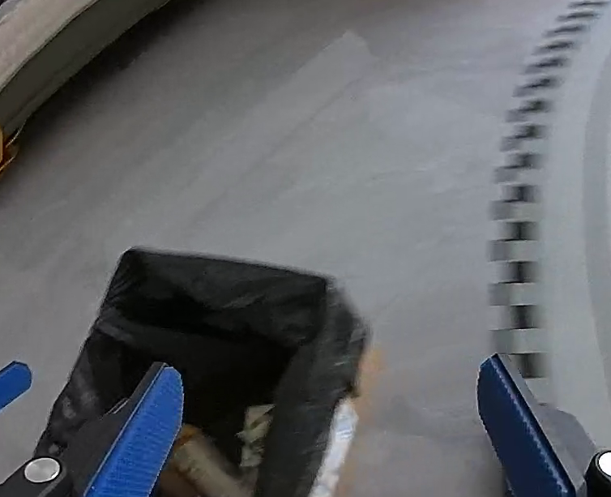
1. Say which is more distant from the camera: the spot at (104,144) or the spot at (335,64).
spot at (104,144)
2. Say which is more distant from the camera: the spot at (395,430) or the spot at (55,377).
spot at (55,377)
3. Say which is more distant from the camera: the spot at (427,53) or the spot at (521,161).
spot at (427,53)
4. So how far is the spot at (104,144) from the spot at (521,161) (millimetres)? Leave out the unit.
1242
